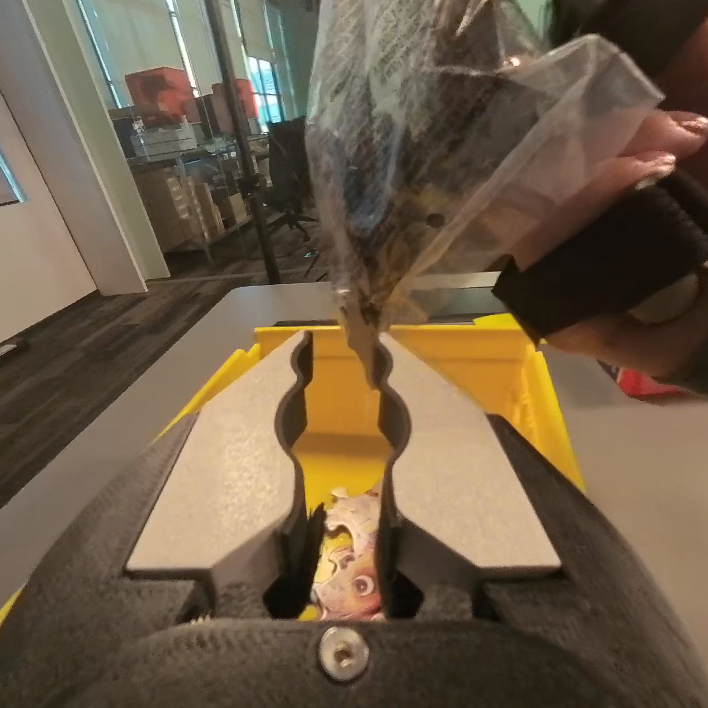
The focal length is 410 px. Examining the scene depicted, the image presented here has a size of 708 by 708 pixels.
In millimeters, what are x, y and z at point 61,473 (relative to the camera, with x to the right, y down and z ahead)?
(-268, 110, 362)

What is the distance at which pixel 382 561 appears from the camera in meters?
0.236

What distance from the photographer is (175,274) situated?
345.4 centimetres

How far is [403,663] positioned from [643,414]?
376 mm

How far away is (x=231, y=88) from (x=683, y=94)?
0.750 metres

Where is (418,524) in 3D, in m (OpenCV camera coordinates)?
(0.011, 0.030, 0.069)

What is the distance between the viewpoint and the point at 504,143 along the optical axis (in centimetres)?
9.1

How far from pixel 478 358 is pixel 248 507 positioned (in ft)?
0.814

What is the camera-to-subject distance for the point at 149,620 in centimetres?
5.4

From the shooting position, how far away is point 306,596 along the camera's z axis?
0.740 ft

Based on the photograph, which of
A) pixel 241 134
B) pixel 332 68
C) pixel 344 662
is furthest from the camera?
pixel 241 134

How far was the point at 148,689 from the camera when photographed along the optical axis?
1.74 inches

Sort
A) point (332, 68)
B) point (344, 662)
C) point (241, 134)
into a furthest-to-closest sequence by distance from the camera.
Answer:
point (241, 134)
point (332, 68)
point (344, 662)

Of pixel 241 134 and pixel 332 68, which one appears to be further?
pixel 241 134

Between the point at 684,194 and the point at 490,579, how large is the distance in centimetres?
9.7

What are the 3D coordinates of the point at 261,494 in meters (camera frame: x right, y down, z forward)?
(-0.017, 0.026, 0.074)

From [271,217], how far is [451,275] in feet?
15.712

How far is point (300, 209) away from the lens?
3847 mm

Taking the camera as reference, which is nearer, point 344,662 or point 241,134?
point 344,662

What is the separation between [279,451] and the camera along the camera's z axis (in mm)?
83

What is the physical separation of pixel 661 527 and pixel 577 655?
0.877ft

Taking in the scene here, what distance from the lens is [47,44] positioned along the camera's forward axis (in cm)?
267.4
